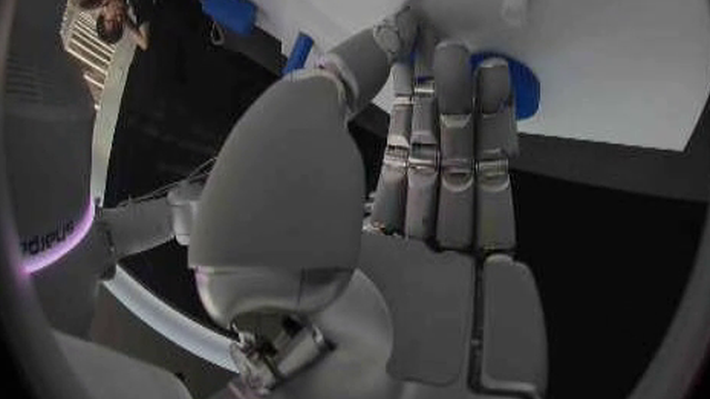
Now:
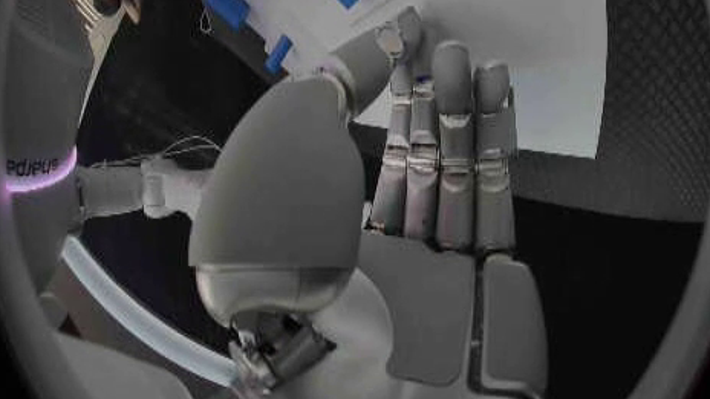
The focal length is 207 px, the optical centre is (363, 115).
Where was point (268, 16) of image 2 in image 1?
[279, 11]
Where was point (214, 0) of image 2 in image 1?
[214, 8]
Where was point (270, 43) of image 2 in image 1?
[287, 44]
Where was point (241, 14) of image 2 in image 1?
[247, 16]
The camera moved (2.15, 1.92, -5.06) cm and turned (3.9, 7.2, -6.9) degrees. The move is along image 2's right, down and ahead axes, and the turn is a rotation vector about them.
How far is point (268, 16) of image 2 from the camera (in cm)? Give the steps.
In image 1: (279, 11)
Lens distortion: too large to triangulate
Estimated depth: about 24.3 cm
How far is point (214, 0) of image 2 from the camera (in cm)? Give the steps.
In image 1: (214, 8)
Lens distortion: too large to triangulate
Estimated depth: about 22.4 cm
